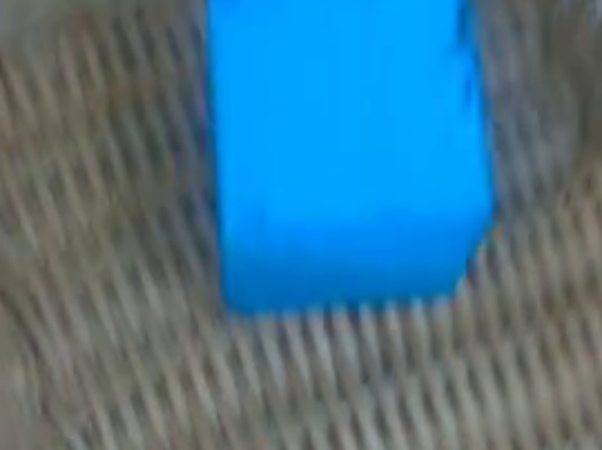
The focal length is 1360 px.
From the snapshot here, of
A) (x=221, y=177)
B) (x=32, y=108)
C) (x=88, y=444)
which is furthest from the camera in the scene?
(x=32, y=108)

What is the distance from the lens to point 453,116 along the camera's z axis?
0.821 ft

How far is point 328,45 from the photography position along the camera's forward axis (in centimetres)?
25.4

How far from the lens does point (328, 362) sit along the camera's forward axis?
290 mm

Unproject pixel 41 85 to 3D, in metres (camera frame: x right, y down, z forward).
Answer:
(-0.056, -0.030, 0.302)

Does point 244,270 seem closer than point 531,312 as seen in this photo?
Yes

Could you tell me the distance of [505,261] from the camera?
29.8cm

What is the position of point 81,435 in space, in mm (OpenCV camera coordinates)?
(-45, 43, 280)

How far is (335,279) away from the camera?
0.272 meters

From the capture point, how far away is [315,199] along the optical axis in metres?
0.245

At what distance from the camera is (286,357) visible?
0.948 feet

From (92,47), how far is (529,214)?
104 mm

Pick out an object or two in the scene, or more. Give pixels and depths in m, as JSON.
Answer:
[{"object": "blue cube", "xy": [348, 130], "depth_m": 0.249}]

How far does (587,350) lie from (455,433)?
0.035 metres

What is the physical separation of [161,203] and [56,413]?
0.164ft

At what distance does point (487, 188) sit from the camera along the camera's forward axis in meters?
0.247

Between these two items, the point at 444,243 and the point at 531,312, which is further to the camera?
the point at 531,312

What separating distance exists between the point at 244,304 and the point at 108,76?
63 millimetres
